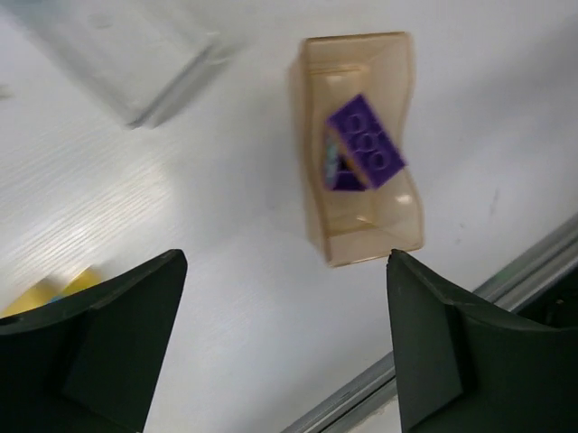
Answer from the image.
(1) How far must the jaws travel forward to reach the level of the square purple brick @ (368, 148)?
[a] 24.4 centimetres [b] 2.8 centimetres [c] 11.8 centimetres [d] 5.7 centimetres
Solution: [c]
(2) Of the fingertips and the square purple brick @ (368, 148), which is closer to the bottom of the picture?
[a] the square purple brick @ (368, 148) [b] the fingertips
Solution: [b]
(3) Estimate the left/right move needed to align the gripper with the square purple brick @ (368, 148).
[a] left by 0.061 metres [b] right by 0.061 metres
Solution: [b]
